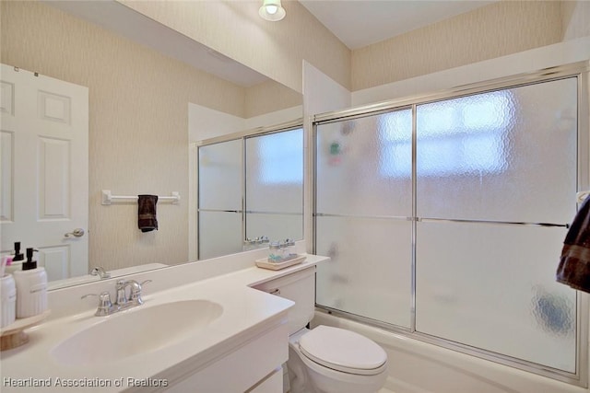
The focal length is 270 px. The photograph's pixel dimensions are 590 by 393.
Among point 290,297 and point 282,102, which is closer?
point 290,297

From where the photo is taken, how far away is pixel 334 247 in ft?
6.84

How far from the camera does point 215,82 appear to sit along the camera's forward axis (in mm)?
1400

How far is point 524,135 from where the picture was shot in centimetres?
143

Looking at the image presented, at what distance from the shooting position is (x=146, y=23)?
1106 mm

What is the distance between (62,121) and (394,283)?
6.42 ft

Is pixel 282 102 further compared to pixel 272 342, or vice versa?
pixel 282 102

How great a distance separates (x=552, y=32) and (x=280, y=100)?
1870 mm

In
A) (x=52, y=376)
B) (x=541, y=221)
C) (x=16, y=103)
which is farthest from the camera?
(x=541, y=221)

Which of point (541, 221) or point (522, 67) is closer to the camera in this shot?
point (541, 221)

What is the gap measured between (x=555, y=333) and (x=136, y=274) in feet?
6.56

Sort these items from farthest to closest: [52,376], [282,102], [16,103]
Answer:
[282,102]
[16,103]
[52,376]

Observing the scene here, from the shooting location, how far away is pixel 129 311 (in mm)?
905

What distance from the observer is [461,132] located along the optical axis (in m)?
1.60

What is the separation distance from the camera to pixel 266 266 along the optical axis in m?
1.47

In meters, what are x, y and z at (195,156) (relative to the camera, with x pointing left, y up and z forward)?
(0.48, 0.19, 1.30)

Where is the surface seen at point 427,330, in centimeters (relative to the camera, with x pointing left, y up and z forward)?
(-84, -85, 171)

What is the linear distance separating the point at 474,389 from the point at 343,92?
2.34 metres

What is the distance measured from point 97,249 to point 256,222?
0.86 metres

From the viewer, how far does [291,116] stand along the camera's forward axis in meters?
1.91

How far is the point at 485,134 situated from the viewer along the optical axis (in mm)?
1532

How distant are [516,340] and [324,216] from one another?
132 centimetres

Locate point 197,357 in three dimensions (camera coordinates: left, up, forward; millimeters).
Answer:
(242, -401, 668)
